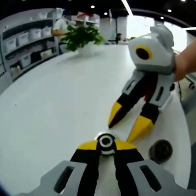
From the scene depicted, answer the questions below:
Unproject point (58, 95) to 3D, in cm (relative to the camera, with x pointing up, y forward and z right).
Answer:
(1.1, 26.5, -13.0)

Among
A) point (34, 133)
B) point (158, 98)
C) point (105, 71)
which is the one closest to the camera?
point (158, 98)

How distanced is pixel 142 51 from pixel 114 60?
1.389 feet

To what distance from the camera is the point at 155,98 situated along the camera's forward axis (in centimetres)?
10.2

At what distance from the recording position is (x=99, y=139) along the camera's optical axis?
4.80 inches

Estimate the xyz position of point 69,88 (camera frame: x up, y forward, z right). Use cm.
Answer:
(3.2, 28.6, -9.9)

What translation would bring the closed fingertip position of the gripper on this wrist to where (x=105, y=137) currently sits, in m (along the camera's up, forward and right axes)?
(0.000, 0.010, -0.002)

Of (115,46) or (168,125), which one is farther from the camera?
(115,46)

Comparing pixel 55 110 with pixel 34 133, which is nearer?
pixel 34 133

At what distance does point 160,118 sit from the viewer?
157 mm

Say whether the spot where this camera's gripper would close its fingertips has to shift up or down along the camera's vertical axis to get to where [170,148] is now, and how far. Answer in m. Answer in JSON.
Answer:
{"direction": "down", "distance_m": 0.020}

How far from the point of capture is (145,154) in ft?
0.352

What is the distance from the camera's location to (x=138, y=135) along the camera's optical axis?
4.16 inches

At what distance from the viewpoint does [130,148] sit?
0.075 m

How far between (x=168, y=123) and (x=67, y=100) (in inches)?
10.51

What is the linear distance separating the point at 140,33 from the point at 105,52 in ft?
15.022

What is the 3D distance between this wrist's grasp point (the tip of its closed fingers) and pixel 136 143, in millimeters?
59

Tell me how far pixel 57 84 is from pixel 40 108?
13.3cm

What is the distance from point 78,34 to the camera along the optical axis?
20.46 inches

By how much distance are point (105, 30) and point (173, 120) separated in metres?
5.264

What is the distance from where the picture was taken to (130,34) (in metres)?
3.599

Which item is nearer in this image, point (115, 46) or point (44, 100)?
point (44, 100)

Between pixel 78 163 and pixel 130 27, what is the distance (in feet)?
17.865

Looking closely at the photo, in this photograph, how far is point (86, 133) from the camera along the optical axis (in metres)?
0.155

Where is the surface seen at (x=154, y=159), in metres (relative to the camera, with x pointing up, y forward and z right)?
(-0.093, 0.085, 0.082)

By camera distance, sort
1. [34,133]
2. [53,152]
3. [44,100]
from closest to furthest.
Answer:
[53,152], [34,133], [44,100]

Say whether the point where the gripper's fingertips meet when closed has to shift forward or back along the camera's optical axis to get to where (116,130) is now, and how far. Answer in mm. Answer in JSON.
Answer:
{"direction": "forward", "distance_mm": 40}
